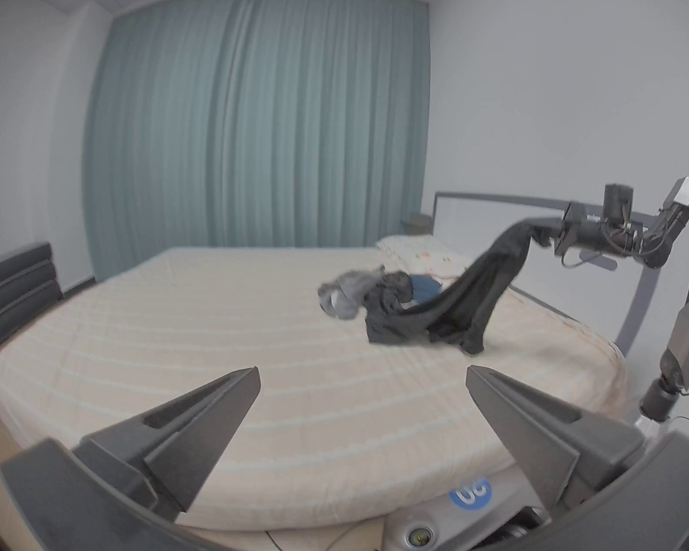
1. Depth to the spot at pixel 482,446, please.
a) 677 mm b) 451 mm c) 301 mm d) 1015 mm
c
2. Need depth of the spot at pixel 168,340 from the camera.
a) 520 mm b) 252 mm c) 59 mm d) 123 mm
a
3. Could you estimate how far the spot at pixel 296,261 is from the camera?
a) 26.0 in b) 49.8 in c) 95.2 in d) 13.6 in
b
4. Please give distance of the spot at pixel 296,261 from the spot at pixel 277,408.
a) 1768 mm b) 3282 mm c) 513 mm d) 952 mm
d
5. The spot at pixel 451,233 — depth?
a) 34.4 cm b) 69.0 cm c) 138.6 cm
c
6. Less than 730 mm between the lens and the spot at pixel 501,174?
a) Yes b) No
b
